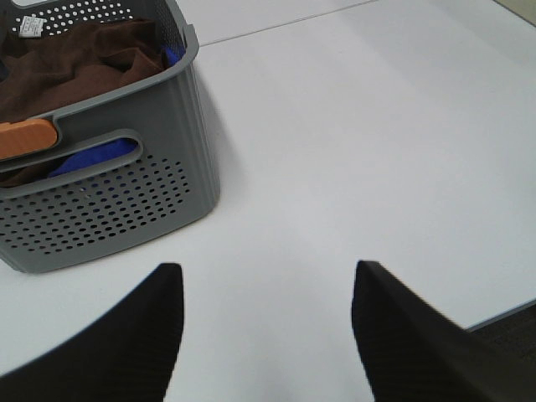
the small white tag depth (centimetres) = 55
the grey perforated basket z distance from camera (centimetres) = 39
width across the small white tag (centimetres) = 3
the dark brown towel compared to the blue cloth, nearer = blue cloth
